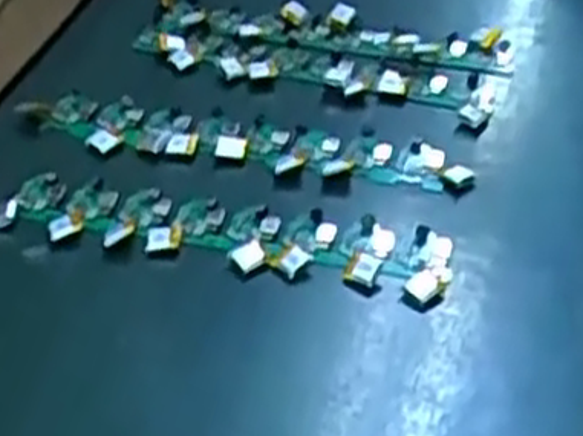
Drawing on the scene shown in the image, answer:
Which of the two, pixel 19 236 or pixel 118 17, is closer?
pixel 19 236

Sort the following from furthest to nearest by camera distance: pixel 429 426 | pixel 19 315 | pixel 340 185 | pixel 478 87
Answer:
pixel 478 87
pixel 340 185
pixel 19 315
pixel 429 426

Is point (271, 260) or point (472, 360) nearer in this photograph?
point (472, 360)

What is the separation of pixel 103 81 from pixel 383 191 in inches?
7.57

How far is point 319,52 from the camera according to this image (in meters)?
0.681

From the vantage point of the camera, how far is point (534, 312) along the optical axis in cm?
50.9

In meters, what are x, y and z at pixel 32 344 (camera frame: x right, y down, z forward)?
(-0.114, 0.056, 0.484)

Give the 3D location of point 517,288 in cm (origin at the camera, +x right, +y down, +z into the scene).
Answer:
(10.6, 3.3, 51.9)

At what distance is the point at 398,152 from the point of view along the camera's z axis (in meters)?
0.592

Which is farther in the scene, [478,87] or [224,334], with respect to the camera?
[478,87]

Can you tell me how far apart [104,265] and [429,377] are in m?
0.166

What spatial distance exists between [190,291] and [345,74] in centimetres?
19.6

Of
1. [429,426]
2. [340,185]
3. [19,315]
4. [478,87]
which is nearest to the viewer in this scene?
[429,426]

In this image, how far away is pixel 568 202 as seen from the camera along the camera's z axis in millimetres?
564

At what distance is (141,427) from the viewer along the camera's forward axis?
0.451m

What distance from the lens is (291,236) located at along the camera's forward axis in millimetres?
544

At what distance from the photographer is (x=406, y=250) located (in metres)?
0.531

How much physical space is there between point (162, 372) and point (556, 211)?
0.217m

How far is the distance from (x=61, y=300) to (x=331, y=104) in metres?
0.215

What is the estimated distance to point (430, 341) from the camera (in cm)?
48.8

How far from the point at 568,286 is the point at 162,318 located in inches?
7.50

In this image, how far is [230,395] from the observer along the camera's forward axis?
46.8cm

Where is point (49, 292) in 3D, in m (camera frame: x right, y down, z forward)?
(-0.113, 0.035, 0.514)
